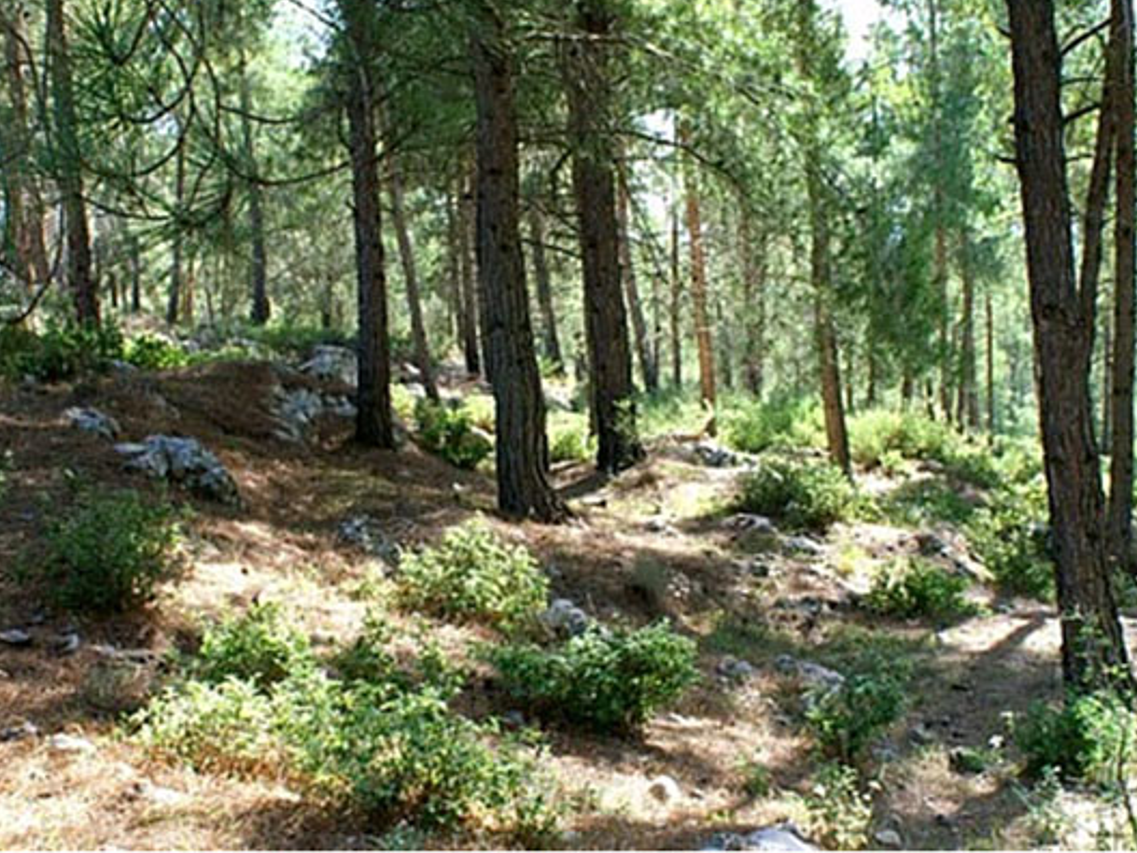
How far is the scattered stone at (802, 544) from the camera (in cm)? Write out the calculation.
Opposite edges: (783, 541), (824, 550)
True size ~ 38.4 cm
Apparent size = sqrt((824 - 783)**2 + (550 - 541)**2) = 42 px
Focal length ~ 980 px
Depth = focal length * true size / apparent size = 980 * 38.4 / 42 = 896.0 cm
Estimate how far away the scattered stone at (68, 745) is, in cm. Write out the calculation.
Opposite edges: (47, 742), (94, 745)
True size ~ 16.4 cm
Apparent size = sqrt((94 - 47)**2 + (745 - 742)**2) = 47 px
Depth = focal length * true size / apparent size = 980 * 16.4 / 47 = 342.0 cm
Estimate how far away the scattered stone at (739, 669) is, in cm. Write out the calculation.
Opposite edges: (718, 663), (754, 675)
True size ~ 23.9 cm
Apparent size = sqrt((754 - 718)**2 + (675 - 663)**2) = 38 px
Depth = focal length * true size / apparent size = 980 * 23.9 / 38 = 616.4 cm
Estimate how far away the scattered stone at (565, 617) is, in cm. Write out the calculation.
Opposite edges: (549, 602), (587, 630)
True size ~ 28.4 cm
Apparent size = sqrt((587 - 549)**2 + (630 - 602)**2) = 47 px
Depth = focal length * true size / apparent size = 980 * 28.4 / 47 = 592.2 cm
